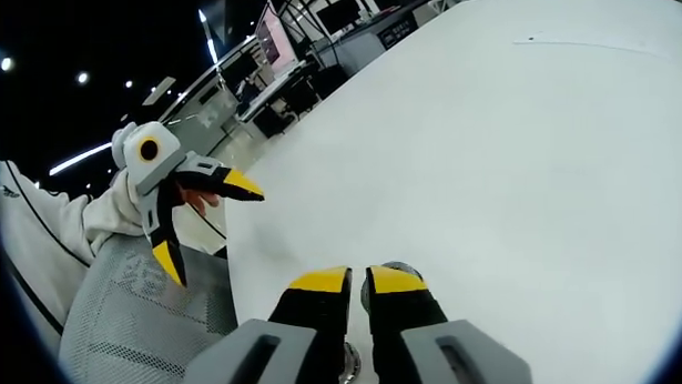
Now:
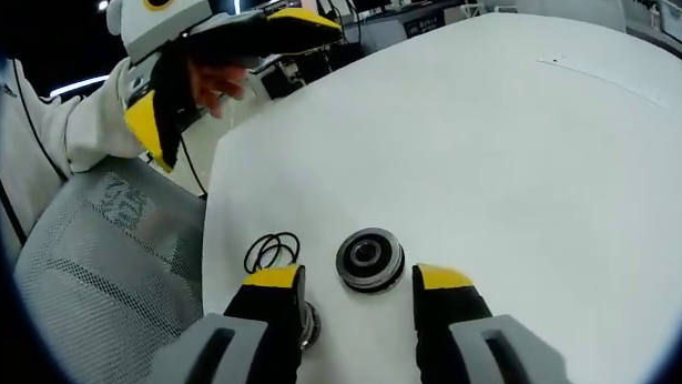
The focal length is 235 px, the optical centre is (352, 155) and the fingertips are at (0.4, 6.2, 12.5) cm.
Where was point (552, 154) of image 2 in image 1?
[546, 140]
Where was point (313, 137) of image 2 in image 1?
[314, 175]
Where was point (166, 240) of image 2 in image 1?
[195, 299]
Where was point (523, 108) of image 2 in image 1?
[508, 98]
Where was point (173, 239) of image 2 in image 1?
[202, 297]
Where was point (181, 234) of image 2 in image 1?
[209, 292]
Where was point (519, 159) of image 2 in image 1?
[513, 154]
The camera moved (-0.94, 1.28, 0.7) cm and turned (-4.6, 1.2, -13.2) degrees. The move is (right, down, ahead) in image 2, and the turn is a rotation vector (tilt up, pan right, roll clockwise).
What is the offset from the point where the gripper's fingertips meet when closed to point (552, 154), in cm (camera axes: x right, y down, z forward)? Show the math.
Match in image 1: (546, 140)
Lens distortion: too large to triangulate
Depth by eye: about 14.8 cm
Right of the camera: about 17.3 cm
Down from the camera: about -0.1 cm
From the fingertips = (right, down, depth) - fingertips = (17.3, -0.1, 14.8) - (0.4, 6.2, 12.5) = (16.9, -6.3, 2.3) cm
If I closed now, would that point be between the fingertips? no
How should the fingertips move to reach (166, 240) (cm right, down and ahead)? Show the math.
Match in image 1: (195, 299)
Lens distortion: too large to triangulate
Depth by eye: about 21.7 cm
Right of the camera: about -23.9 cm
Down from the camera: about 10.9 cm
From the fingertips = (right, down, depth) - fingertips = (-23.9, 10.9, 21.7) - (0.4, 6.2, 12.5) = (-24.3, 4.7, 9.2) cm
If I closed now, would that point be between the fingertips? no
